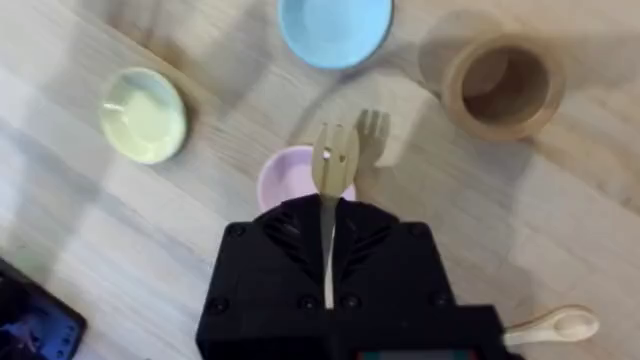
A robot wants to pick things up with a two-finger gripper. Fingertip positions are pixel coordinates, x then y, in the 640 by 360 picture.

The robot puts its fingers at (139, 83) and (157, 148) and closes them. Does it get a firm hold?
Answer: No

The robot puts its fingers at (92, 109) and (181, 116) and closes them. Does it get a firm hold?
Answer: No

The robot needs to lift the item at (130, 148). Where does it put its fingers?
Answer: [[138, 61], [158, 167]]

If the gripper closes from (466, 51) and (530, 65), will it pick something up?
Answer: No

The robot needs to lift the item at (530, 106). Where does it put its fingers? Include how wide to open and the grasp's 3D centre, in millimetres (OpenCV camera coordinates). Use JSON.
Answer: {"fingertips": [[485, 152], [498, 21]], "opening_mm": 79, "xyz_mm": [103, -53, 225]}

